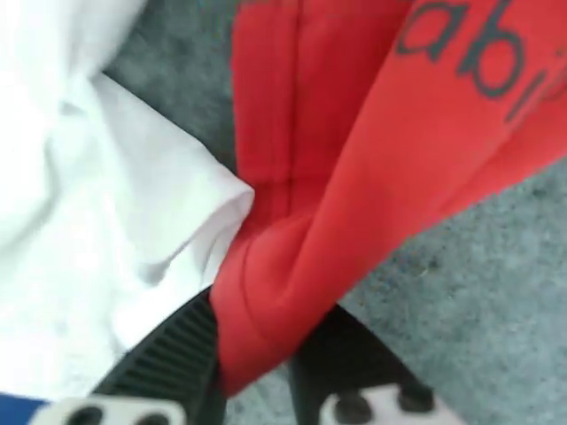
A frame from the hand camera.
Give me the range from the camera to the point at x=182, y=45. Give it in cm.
The point at x=182, y=45 sits about 13.1 cm away.
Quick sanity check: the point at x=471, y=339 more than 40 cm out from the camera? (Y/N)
N.
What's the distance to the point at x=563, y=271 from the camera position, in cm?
I'd estimate 15.2 cm.
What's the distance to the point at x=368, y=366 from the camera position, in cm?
That's 8.6 cm.
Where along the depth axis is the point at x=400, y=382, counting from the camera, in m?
That's 0.080 m.
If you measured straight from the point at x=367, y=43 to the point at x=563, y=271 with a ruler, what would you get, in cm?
~11.4 cm
